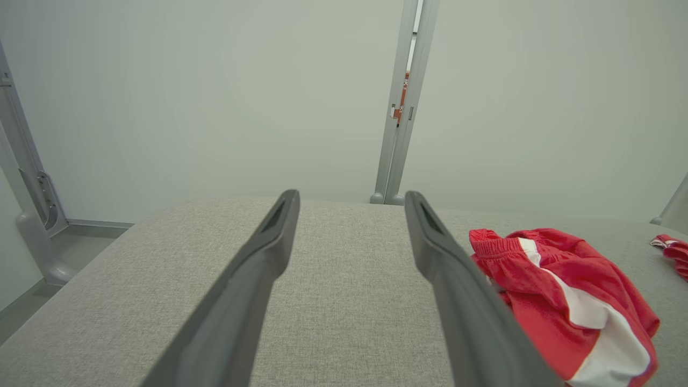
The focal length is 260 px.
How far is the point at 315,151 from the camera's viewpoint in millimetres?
738

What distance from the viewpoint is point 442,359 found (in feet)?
0.746

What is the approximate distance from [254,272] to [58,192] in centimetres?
110.0

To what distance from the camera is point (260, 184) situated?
0.776 meters

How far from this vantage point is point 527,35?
62.2 cm

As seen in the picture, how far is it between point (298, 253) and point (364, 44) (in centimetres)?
52.9

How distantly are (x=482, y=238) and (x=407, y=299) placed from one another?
0.336ft

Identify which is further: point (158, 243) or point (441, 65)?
point (441, 65)

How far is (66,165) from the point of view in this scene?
0.733 metres

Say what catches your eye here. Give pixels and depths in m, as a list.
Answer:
- garment [558, 300]: 0.211 m

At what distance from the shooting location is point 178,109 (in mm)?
681

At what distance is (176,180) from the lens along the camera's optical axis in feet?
2.506

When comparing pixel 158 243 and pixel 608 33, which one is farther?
pixel 608 33

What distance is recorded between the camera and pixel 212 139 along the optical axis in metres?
0.718

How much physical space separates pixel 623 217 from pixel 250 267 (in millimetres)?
1252

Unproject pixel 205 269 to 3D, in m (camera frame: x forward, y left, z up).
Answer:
(0.300, 0.159, -0.098)

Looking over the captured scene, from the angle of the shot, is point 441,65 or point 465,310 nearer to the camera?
point 465,310

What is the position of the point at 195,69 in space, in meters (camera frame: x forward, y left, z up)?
(0.641, 0.365, 0.287)
